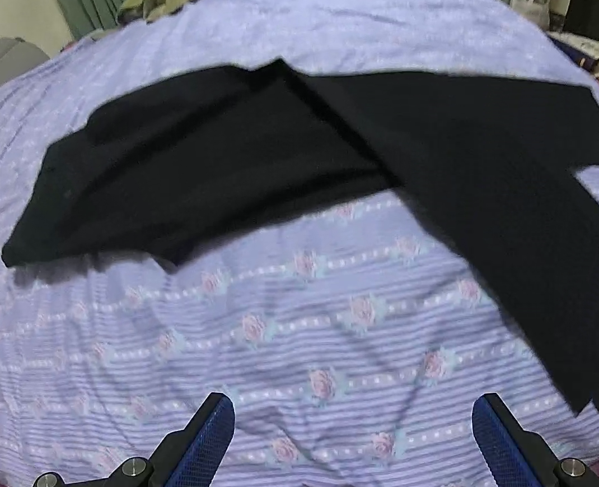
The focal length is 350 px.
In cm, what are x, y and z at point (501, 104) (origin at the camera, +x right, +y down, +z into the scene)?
(25.4, -19.8, 37.6)

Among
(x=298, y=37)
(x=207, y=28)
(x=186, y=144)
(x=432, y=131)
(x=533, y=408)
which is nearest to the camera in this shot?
(x=533, y=408)

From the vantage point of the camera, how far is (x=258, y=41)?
557 millimetres

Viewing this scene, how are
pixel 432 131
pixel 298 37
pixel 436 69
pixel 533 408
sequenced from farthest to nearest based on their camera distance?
pixel 298 37 → pixel 436 69 → pixel 432 131 → pixel 533 408

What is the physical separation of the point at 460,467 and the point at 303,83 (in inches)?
17.23

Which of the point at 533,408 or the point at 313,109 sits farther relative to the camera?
the point at 313,109

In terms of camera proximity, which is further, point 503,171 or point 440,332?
point 503,171

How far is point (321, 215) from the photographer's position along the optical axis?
1.010 feet

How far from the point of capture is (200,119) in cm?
41.0

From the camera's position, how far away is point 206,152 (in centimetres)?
37.9

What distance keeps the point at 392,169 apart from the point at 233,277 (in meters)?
0.175

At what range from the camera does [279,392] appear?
0.232 meters

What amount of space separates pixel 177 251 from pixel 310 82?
0.853 feet

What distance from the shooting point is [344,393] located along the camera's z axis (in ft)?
0.735

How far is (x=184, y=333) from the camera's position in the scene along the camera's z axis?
27.2cm

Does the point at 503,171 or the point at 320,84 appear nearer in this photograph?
the point at 503,171

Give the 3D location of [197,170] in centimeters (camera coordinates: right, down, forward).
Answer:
(-11.2, -8.2, 36.2)

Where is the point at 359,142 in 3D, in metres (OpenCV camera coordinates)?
(0.060, -0.108, 0.351)

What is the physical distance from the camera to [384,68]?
1.480ft

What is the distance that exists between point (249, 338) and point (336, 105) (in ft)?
0.889

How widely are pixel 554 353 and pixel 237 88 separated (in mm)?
463

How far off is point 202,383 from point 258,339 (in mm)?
58

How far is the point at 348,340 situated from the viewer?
0.242 m
